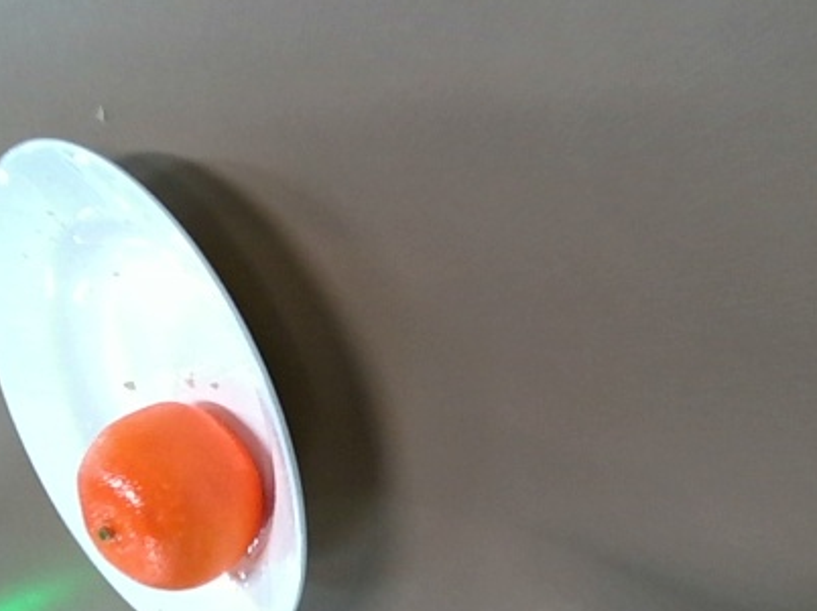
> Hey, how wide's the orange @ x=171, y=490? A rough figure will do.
roughly 3 inches
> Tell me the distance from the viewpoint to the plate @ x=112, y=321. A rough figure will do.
roughly 14 inches
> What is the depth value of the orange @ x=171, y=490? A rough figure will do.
roughly 11 inches
